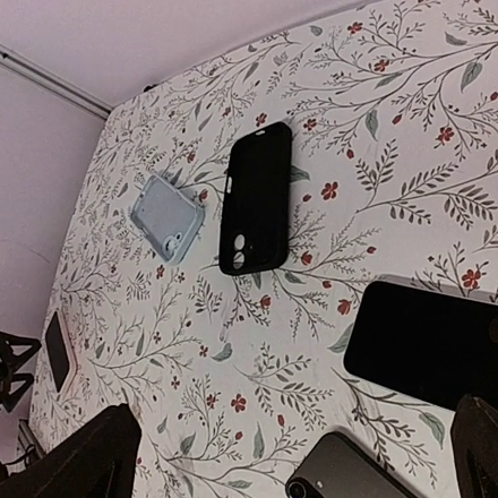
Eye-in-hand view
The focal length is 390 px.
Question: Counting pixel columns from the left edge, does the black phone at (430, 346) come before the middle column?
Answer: no

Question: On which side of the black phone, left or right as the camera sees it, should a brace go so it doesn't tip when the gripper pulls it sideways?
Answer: left

